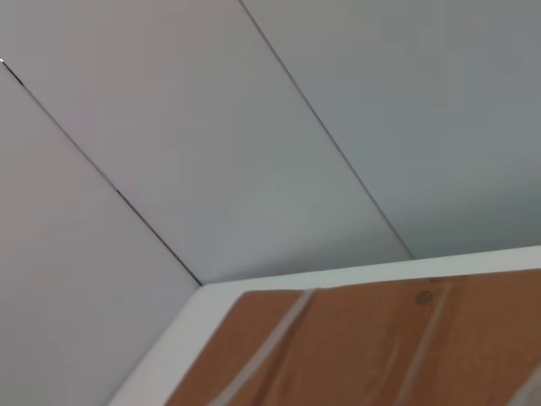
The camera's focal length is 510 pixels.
- pixel (x=223, y=47) depth value: 0.595 m
- deeper object, pixel (x=180, y=181) vs pixel (x=373, y=20): pixel (x=180, y=181)
- line length pixel (x=421, y=266) to pixel (x=96, y=60): 0.510 m
- pixel (x=57, y=200) distance to camera: 0.861 m
- pixel (x=421, y=266) z-depth: 0.605 m
